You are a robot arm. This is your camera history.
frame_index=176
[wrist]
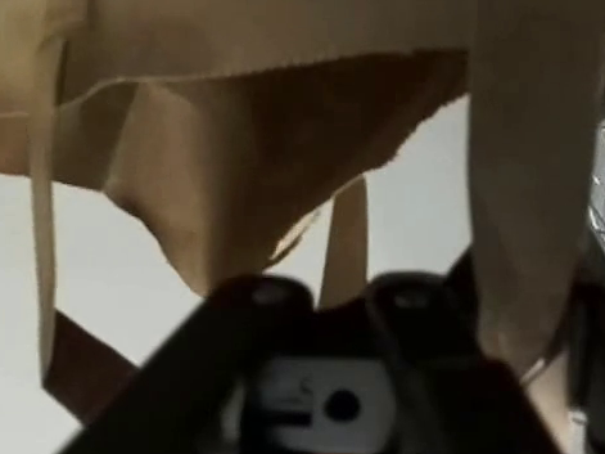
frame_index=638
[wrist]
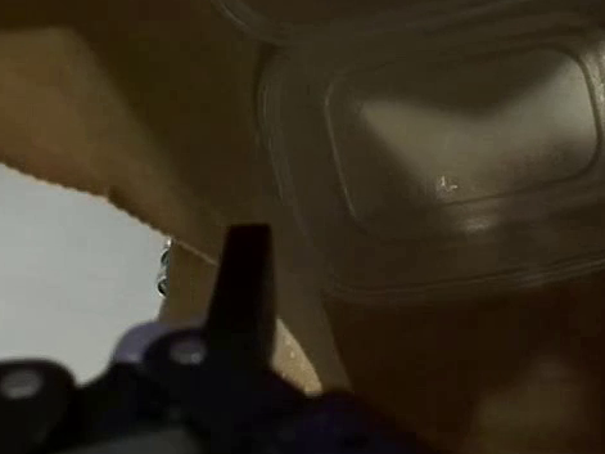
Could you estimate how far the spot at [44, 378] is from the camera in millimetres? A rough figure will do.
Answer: about 111 mm
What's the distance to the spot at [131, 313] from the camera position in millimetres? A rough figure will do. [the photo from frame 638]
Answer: about 802 mm
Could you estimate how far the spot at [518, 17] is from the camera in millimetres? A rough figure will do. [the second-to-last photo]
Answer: about 120 mm
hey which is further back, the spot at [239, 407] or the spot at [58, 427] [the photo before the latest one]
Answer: the spot at [58, 427]
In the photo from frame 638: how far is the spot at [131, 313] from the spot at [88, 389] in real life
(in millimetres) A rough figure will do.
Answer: about 696 mm
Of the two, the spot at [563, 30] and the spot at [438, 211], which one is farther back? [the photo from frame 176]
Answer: the spot at [438, 211]
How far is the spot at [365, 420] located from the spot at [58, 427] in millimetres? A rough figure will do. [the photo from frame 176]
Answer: about 507 mm
